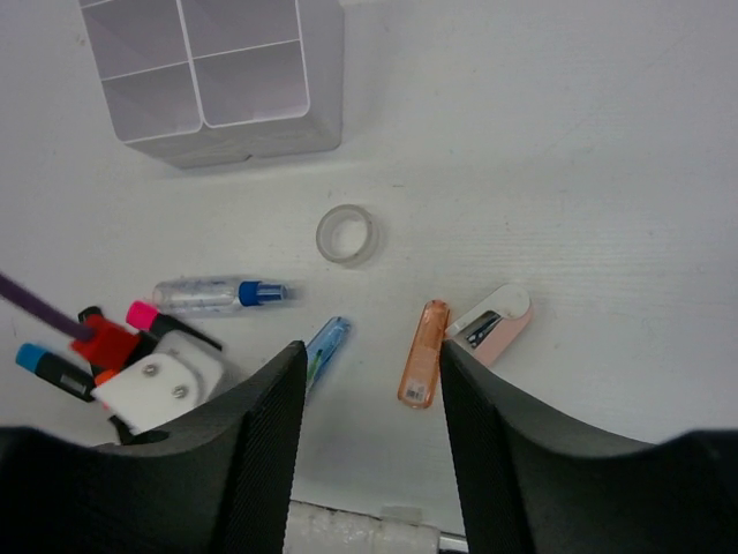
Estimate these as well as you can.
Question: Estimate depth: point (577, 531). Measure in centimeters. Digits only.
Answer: 5.4

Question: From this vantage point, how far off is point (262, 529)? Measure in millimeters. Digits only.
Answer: 88

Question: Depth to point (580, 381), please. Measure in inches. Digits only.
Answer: 13.0

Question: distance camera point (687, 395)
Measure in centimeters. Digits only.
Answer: 30.8

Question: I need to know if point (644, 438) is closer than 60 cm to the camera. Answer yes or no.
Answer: yes

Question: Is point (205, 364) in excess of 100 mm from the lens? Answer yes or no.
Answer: yes

